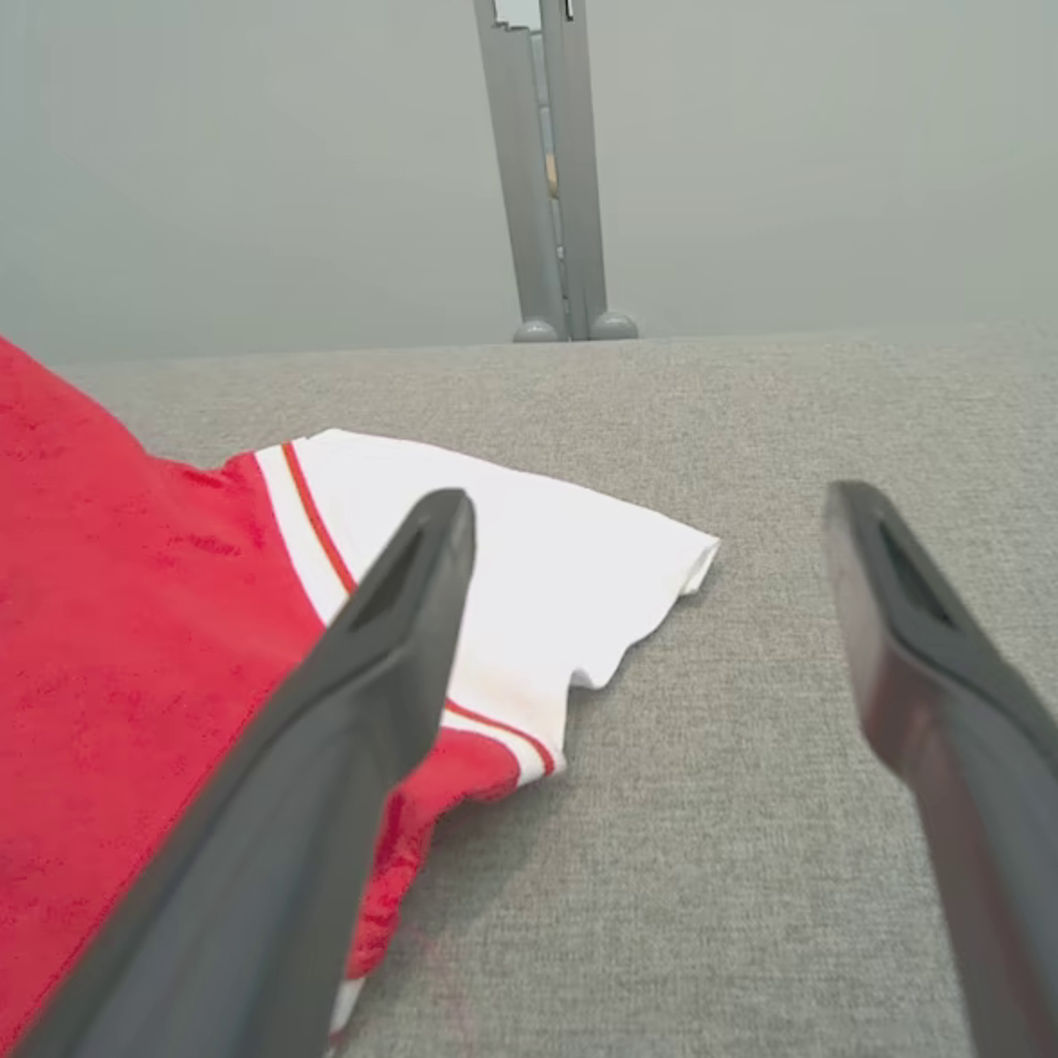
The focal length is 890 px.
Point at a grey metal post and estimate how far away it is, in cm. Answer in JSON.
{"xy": [538, 67], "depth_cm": 65.0}
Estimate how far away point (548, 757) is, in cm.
20.4
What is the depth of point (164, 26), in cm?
63.3
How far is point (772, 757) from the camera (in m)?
0.22
